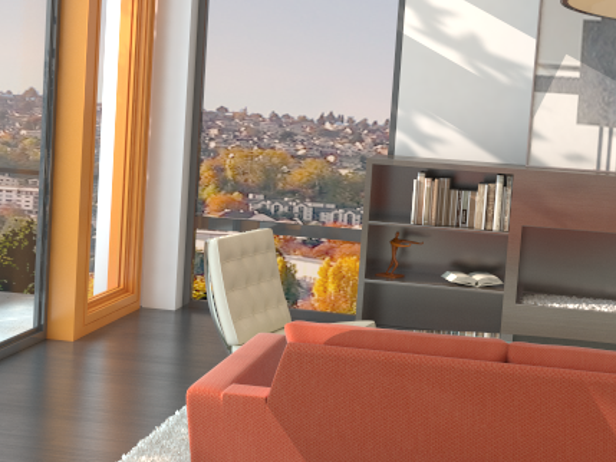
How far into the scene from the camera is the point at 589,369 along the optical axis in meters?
3.61

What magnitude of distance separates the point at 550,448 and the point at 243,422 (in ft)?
2.95

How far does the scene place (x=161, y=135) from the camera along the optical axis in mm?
8592

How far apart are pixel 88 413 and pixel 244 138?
3.26 meters

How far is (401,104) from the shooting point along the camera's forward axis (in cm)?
841

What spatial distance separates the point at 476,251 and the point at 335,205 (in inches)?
40.3

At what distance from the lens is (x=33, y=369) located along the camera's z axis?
6.67 metres

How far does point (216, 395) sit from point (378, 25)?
201 inches

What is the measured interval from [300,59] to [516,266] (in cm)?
209

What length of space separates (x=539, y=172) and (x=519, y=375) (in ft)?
13.8

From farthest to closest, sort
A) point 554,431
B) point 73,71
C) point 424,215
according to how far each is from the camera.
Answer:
1. point 424,215
2. point 73,71
3. point 554,431

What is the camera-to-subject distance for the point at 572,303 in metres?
7.67

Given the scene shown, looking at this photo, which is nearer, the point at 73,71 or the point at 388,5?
the point at 73,71

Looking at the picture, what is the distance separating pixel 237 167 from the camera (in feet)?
28.6

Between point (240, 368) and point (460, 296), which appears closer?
point (240, 368)

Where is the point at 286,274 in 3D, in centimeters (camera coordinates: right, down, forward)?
(-15, 30, 874)

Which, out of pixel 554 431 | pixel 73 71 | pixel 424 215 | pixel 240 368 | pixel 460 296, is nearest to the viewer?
pixel 554 431

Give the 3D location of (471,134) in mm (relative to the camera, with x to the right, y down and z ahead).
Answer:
(1074, -636, 8345)

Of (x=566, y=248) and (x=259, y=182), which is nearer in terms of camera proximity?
(x=566, y=248)

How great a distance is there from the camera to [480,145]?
834cm

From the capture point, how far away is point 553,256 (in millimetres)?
7662

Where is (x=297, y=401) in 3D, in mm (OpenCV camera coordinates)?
(-29, 498, 3723)

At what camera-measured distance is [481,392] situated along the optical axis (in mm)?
3606
